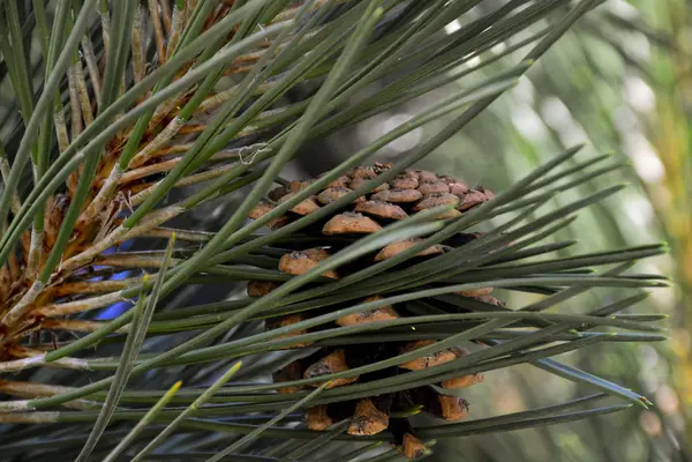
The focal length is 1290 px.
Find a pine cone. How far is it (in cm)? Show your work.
Position in the image: (363, 355)
Edges: (368, 168), (375, 433)
Apparent size = √((375 − 368)² + (433 − 168)²) = 265 px
True size ≈ 6.0 cm
Depth = focal length × true size / apparent size = 1290 × 6.0 / 265 = 29.2 cm
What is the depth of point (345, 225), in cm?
27.8
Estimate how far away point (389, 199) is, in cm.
29.0
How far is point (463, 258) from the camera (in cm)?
27.6
